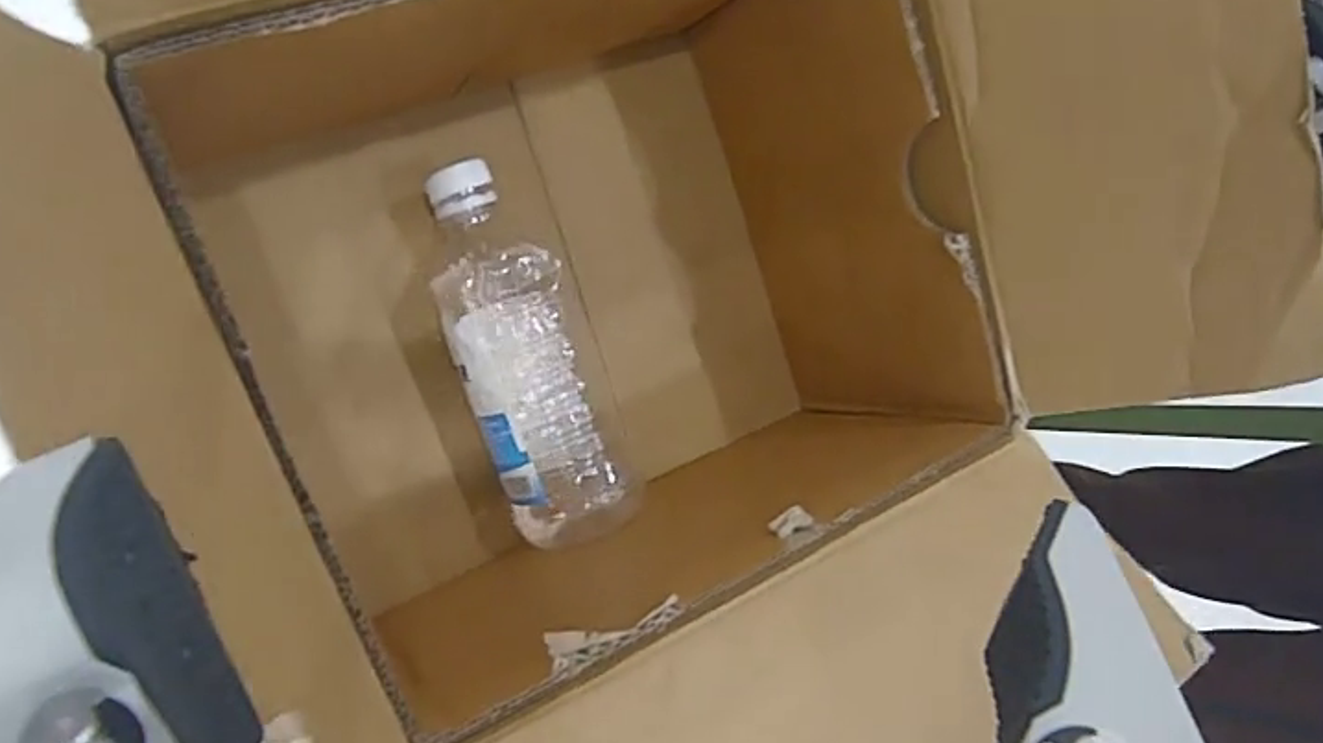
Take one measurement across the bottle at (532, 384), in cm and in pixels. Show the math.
True size: about 18.3 cm
Edge pixels: (459, 163), (583, 538)
Size in pixels = sqrt((583 - 459)^2 + (538 - 163)^2) = 395 px
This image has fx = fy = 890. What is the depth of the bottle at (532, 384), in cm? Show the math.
Distance = focal length * true size / size in pixels = 890 * 18.3 / 395 = 41.2 cm
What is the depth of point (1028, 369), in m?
0.390
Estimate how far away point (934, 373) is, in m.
0.425
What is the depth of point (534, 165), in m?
0.452
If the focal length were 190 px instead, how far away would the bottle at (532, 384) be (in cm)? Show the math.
Distance = focal length * true size / size in pixels = 190 * 18.3 / 395 = 8.8 cm
